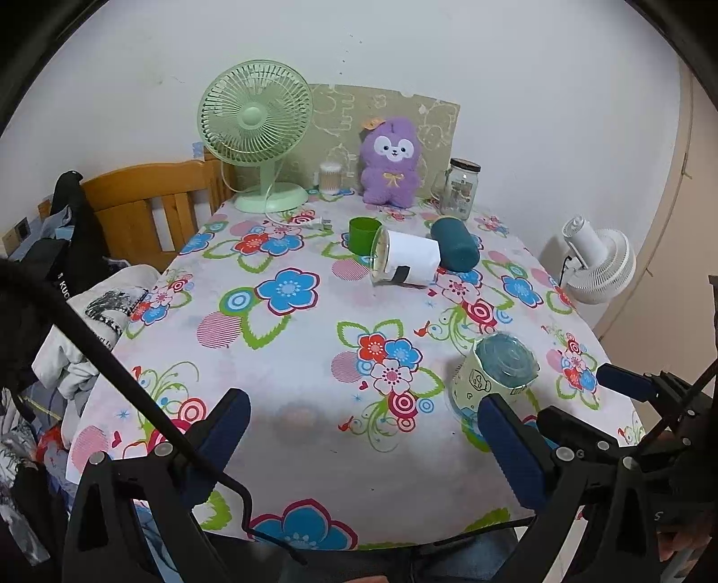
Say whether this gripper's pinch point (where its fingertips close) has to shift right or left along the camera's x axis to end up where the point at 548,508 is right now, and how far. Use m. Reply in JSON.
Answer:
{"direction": "right", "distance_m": 0.048}

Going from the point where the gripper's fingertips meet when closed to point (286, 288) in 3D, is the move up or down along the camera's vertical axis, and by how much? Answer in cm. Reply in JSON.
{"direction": "up", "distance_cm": 6.8}

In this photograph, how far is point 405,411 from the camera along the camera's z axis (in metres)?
0.242

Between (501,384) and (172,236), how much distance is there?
89.6 centimetres

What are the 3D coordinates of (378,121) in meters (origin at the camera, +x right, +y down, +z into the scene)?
(0.039, -0.455, 0.540)

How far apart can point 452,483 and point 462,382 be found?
3.55 inches

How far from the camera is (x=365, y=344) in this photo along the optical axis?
299 mm

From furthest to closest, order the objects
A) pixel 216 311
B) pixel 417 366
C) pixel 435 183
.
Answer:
pixel 435 183 > pixel 216 311 > pixel 417 366

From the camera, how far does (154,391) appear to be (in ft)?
0.710

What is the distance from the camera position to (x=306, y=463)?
0.196 meters

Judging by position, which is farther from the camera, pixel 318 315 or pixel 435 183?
pixel 435 183

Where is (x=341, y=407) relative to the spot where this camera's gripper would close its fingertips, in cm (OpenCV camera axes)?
(-1.8, 5.1, 10.9)

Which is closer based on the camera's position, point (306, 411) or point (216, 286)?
point (306, 411)

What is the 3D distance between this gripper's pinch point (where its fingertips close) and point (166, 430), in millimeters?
92

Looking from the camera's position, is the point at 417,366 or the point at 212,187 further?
the point at 212,187

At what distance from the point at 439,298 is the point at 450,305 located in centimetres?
2.0

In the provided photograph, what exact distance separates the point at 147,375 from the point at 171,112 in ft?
2.261

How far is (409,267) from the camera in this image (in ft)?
1.135

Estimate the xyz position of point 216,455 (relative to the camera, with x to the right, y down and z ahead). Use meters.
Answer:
(-0.050, 0.049, 0.076)

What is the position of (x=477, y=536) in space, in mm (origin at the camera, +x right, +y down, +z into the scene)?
(93, 180, 153)

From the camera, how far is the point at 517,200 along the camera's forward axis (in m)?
0.713

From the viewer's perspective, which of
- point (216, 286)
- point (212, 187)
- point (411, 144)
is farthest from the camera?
point (212, 187)

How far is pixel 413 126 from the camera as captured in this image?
0.572 m

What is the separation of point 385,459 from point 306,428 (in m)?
0.071

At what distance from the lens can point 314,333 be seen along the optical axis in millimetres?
303

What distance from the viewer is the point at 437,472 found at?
197 mm

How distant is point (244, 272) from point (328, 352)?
0.632 ft
